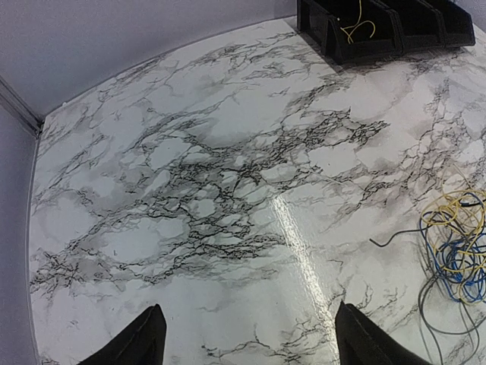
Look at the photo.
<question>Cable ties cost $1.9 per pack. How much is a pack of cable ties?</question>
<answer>A pack of cable ties costs $1.9.</answer>
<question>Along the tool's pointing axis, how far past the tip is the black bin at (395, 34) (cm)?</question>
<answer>32.0 centimeters</answer>
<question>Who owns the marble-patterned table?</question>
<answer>Can't tell from the photo</answer>
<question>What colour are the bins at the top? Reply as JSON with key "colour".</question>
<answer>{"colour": "black"}</answer>
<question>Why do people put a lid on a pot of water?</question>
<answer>A lid traps heat, so the water boils faster.</answer>
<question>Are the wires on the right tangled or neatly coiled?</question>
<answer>Tangled</answer>
